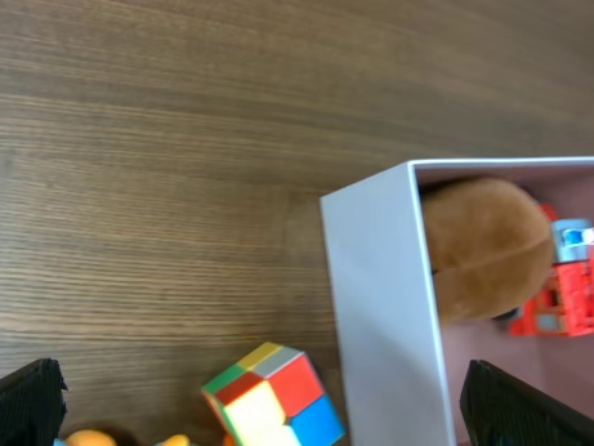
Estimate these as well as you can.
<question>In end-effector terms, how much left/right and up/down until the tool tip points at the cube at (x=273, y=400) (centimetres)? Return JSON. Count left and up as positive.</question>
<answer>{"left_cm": -0.6, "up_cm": -9.4}</answer>
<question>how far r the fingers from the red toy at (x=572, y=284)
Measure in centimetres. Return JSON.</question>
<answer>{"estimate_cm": 26.5}</answer>
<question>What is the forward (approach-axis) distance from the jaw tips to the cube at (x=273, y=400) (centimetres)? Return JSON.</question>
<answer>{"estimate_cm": 7.9}</answer>
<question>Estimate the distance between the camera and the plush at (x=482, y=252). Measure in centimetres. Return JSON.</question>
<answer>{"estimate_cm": 23.3}</answer>
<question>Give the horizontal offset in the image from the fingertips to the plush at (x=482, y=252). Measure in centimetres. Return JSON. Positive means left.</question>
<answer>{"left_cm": -12.3}</answer>
